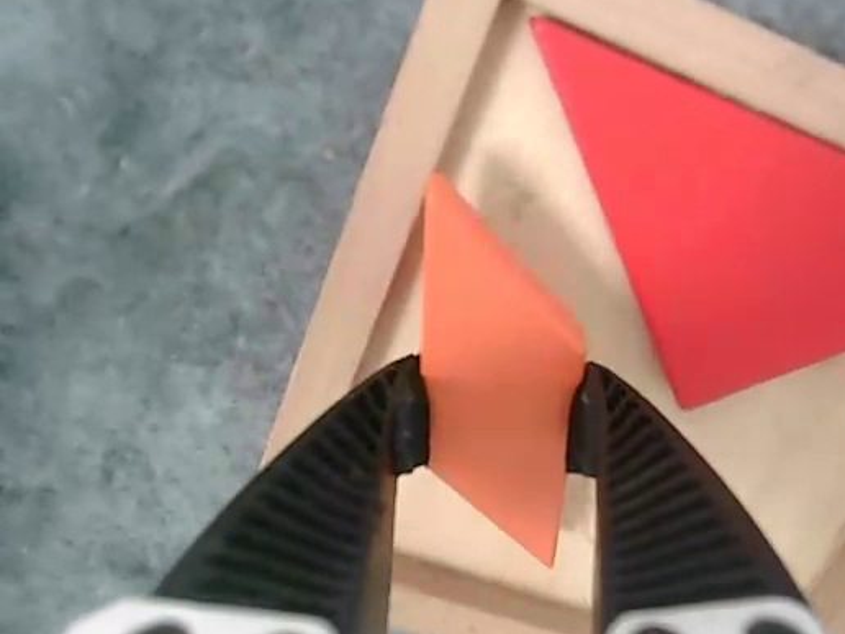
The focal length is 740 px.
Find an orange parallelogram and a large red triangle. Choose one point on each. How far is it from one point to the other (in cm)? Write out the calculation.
Orange parallelogram: pixel (488, 353), depth ≈ 11.4 cm
Large red triangle: pixel (752, 228), depth ≈ 12.1 cm
Gap across the image ≈ 4.7 cm
Depth gap = 12.1 - 11.4 = 0.7 cm
Straight-line distance = sqrt(gap across the image^2 + depth gap^2) = sqrt(4.7^2 + 0.7^2) = 4.8 cm
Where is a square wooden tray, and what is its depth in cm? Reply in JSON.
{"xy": [431, 87], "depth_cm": 11.3}
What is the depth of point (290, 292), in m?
0.132
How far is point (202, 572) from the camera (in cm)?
7.9
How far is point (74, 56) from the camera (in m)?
0.123
